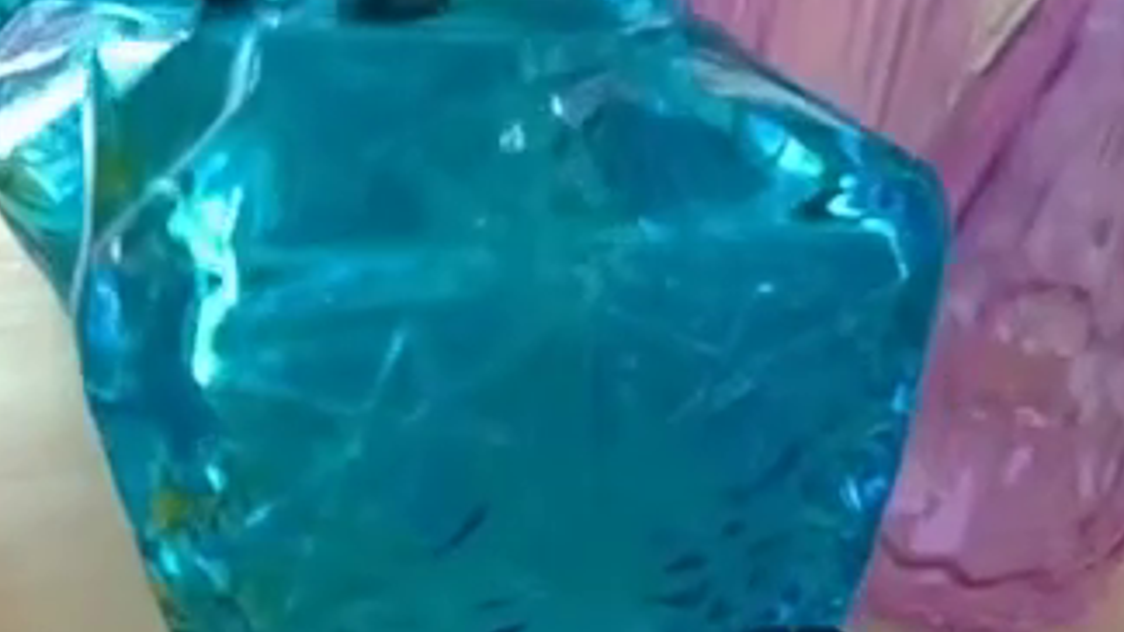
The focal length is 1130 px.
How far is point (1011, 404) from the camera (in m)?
0.177
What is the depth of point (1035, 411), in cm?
17.6
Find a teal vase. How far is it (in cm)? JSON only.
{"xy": [504, 293], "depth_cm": 8.0}
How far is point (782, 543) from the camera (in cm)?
10.1
